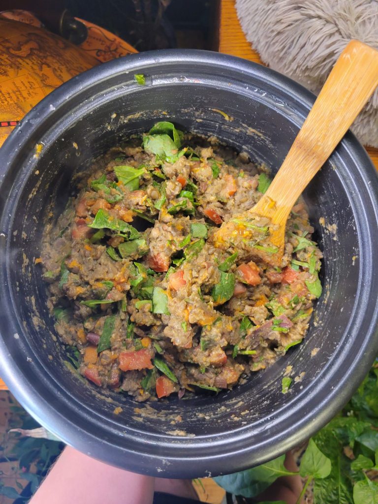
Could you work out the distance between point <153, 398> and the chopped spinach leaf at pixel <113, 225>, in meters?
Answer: 0.132
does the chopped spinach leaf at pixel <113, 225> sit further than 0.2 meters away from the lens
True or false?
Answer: true
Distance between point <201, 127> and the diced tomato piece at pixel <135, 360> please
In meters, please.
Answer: 0.185
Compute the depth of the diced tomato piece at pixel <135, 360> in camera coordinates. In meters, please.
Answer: 0.451
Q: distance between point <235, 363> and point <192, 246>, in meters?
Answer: 0.094
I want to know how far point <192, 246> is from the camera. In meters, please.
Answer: 0.451
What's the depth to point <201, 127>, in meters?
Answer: 0.480
